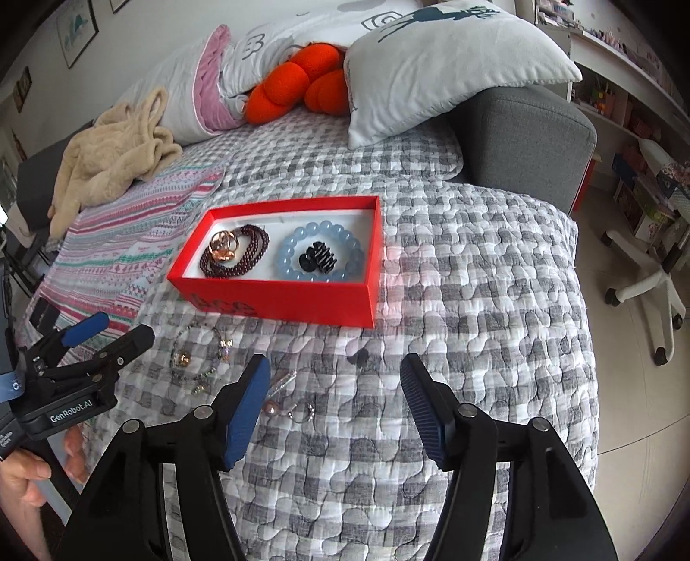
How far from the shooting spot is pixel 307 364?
198mm

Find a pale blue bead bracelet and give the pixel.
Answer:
(289, 259)

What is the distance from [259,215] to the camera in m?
0.25

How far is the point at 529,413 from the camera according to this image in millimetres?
140

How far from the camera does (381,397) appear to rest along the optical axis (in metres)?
0.17

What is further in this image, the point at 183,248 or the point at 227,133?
the point at 227,133

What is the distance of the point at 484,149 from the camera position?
282 millimetres

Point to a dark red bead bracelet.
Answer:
[250,255]

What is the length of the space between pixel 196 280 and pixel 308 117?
0.61 metres

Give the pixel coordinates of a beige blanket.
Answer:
(112,156)

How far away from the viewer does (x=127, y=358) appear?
0.14 m

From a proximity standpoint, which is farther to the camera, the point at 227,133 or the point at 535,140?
the point at 227,133

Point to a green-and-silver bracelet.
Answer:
(181, 341)

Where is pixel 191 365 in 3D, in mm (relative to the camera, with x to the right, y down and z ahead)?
(-135, 68, 212)

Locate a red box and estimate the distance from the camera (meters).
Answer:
(276, 298), 0.194 meters

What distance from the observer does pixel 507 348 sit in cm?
17.2

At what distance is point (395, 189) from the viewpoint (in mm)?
305

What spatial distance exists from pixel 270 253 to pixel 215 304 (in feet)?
0.23

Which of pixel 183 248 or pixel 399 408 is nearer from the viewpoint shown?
pixel 399 408

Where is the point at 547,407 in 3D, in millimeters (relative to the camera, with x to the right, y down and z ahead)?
(158, 87, 137)

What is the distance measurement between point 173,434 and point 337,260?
0.533 feet

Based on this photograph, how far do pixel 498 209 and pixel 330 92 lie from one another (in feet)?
1.54

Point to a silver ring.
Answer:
(302, 412)
